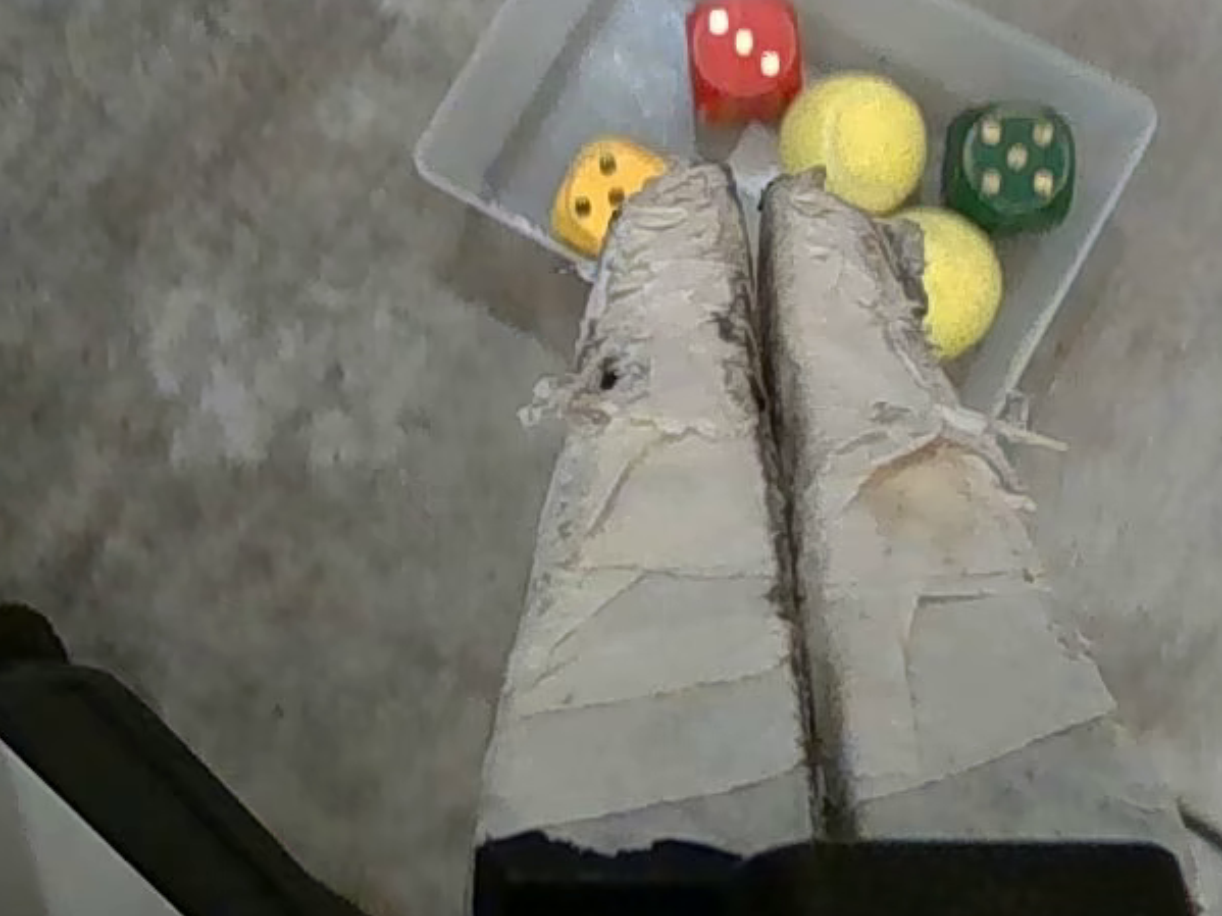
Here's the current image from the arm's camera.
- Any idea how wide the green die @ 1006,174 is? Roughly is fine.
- 0.05m
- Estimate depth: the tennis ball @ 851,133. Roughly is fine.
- 0.56m
